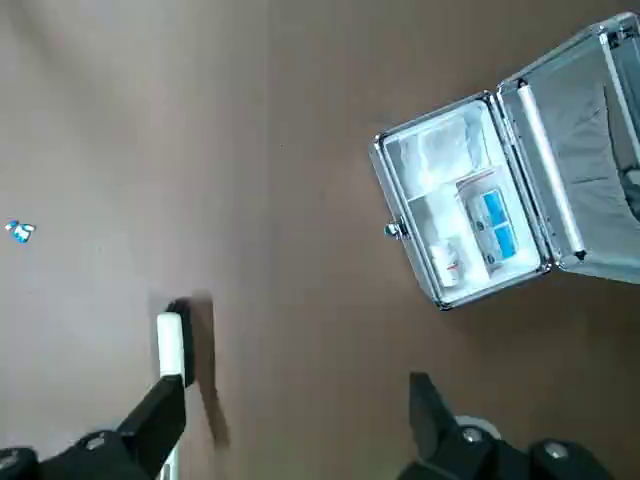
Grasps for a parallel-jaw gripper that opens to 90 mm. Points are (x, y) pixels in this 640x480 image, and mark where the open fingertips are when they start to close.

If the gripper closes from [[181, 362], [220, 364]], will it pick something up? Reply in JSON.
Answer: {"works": false, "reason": "finger_hits_object"}

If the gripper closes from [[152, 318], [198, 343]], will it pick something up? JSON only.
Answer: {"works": true}

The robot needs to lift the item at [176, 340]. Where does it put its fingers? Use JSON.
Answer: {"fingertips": [[153, 334], [198, 337]]}

